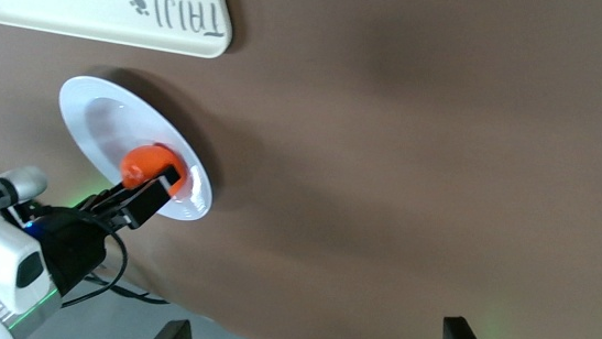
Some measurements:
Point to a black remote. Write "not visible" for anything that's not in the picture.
not visible
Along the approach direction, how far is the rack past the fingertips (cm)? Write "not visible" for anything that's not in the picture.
not visible
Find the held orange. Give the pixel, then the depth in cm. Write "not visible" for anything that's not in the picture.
(150,164), 50 centimetres
